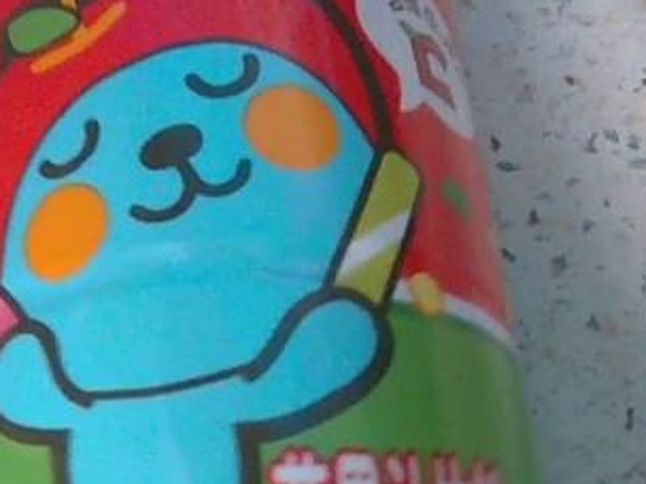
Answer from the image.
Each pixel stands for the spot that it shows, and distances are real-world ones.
**I want to know how far the point at <296, 243> is from the point at <579, 376>.**
0.06 m

**Pick the nearer of the point at <79, 260> and the point at <545, 247>.**
the point at <79, 260>

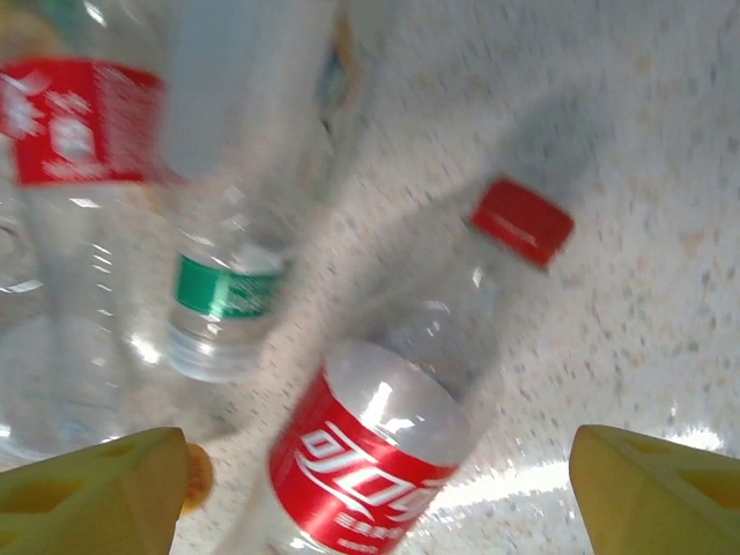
**I want to know how far the point at <297, 127> is from the point at <598, 264>.**
0.12 m

**Pick the nearer of the point at <488, 489> and the point at <274, 179>.**
the point at <274, 179>

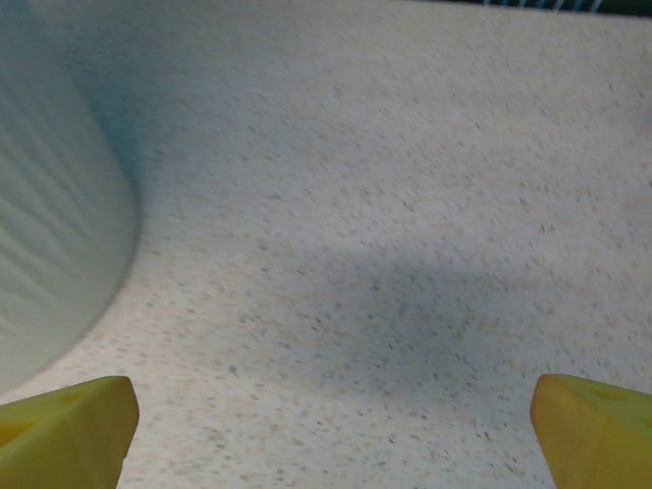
**I want to know how far the point at <520, 74> is from the point at <156, 417>.**
0.40 m

**Pick the nearer of the point at <424, 200> and the point at <124, 320>.**
the point at <124, 320>

